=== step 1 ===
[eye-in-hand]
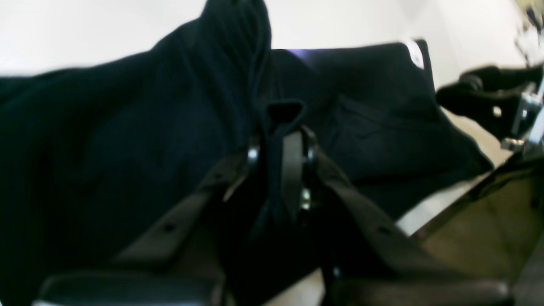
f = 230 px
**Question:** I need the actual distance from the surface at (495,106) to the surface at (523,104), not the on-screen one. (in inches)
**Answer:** 1.0

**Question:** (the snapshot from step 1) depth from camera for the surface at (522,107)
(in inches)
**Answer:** 8.2

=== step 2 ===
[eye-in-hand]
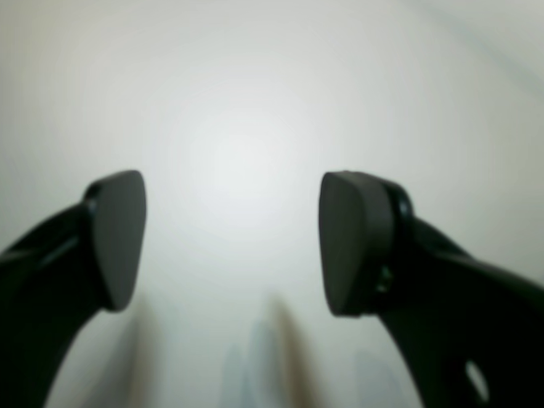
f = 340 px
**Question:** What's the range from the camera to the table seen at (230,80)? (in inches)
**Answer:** 9.2

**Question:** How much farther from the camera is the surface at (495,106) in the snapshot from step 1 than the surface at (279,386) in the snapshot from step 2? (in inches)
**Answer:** 1.8

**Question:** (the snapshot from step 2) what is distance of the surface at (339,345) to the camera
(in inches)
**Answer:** 7.7

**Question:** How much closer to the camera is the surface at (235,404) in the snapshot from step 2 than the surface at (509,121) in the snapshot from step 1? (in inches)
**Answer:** 1.6

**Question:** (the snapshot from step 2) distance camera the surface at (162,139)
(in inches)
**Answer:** 8.5

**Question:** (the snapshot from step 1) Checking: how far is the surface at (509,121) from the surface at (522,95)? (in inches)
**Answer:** 1.1

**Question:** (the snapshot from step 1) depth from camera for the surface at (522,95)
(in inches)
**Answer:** 8.1

